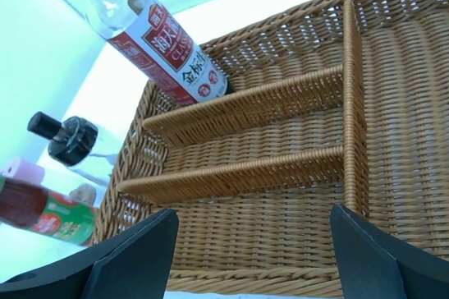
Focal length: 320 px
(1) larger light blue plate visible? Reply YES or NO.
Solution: NO.
